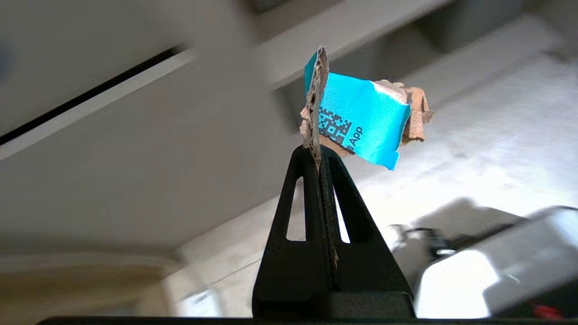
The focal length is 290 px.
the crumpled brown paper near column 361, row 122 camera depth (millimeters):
112
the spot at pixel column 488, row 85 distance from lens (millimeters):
780
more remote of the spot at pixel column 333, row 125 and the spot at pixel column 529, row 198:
spot at pixel column 529, row 198
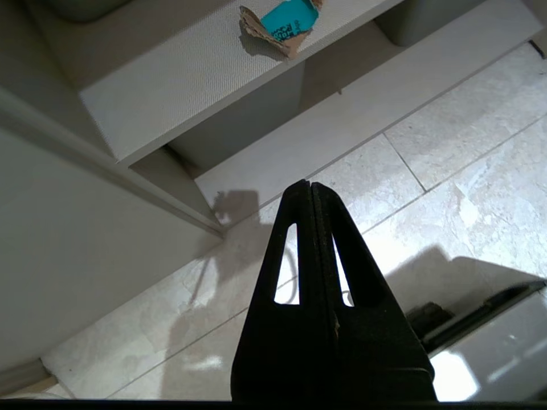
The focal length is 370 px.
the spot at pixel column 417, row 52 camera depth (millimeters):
739
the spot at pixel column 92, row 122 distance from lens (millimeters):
283
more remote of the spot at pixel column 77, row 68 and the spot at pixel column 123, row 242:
spot at pixel column 123, row 242
